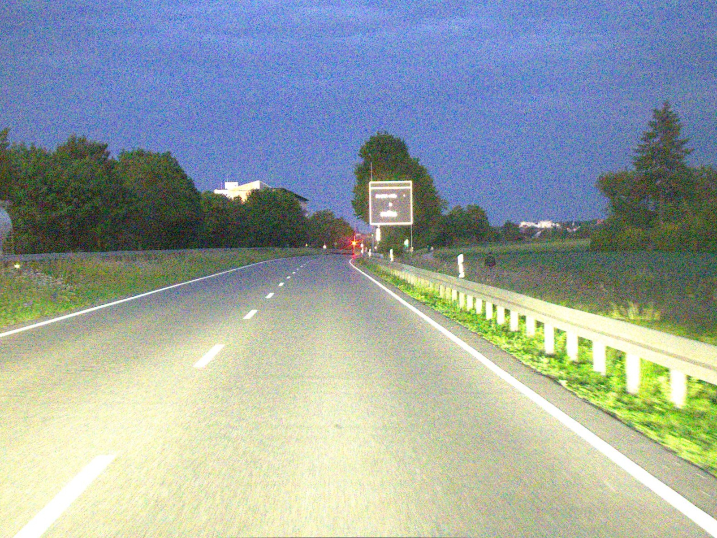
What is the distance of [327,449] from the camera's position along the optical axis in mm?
11502

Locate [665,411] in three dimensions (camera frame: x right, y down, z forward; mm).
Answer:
(2944, 1358, 14779)

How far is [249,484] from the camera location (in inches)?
388

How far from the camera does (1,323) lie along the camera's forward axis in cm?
2587

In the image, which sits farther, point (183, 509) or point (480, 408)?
point (480, 408)

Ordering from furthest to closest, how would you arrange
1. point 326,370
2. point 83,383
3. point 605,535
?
point 326,370 → point 83,383 → point 605,535

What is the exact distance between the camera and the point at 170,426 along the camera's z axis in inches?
506

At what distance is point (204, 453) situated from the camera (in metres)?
11.2

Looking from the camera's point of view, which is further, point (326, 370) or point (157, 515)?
point (326, 370)

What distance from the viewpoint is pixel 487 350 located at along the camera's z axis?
2166 cm

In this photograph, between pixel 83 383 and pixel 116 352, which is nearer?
pixel 83 383

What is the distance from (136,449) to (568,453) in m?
3.19

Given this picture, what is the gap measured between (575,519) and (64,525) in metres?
2.82

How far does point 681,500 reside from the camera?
920cm

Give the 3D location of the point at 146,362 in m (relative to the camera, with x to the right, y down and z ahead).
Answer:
(-2.69, 1.17, 19.48)

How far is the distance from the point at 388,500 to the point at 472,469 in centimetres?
145

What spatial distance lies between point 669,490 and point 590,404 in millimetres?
5144

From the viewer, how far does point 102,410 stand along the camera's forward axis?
14.0 m

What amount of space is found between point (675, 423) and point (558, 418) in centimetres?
103

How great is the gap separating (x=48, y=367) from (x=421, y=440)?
7.74 metres

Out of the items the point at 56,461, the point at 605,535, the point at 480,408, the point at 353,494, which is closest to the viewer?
the point at 605,535

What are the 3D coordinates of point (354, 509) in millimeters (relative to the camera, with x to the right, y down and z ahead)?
(-24, 1381, 8866)

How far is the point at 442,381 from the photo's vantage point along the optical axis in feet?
55.8
